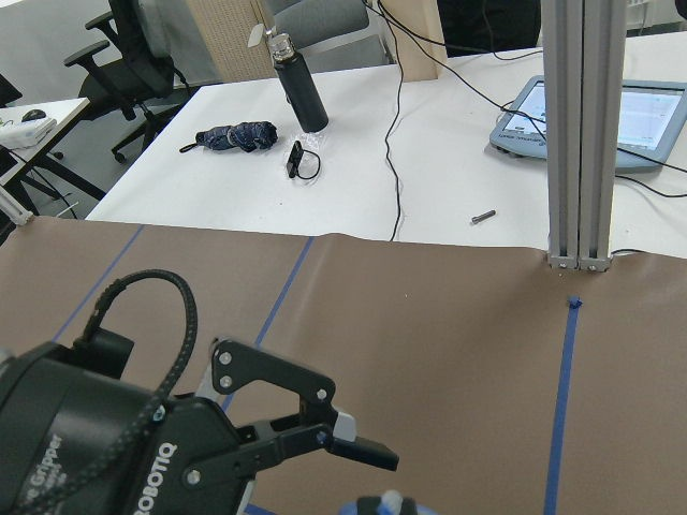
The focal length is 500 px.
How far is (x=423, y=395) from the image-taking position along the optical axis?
57.6 cm

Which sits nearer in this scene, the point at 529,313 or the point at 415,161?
the point at 529,313

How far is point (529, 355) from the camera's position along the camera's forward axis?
566 mm

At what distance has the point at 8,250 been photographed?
112.2cm

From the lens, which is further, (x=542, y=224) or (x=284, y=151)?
(x=284, y=151)

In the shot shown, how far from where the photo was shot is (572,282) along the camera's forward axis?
0.61 meters

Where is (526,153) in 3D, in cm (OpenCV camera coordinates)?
(33.3, -18.7, 91.1)

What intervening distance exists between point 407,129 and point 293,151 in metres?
0.27

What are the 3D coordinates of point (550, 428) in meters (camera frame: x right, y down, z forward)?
(0.210, 0.177, 0.508)

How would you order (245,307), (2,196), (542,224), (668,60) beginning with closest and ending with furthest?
1. (245,307)
2. (542,224)
3. (668,60)
4. (2,196)

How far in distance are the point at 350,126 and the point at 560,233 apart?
0.73 metres

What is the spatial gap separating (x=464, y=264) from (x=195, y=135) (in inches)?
38.57

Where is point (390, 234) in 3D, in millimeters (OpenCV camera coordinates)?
(84, -40, 916)

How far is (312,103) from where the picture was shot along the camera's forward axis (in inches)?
47.06

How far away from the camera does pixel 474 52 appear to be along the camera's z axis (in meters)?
1.30

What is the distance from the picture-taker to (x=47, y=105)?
205.6cm

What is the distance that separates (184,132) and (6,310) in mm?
722

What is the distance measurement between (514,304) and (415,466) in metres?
0.23

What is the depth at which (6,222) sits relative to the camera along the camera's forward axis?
1.25 metres

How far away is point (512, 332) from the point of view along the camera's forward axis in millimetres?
591

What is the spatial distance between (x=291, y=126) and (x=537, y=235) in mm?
733

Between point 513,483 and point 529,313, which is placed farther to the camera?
point 529,313

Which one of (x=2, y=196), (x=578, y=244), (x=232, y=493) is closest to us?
(x=232, y=493)
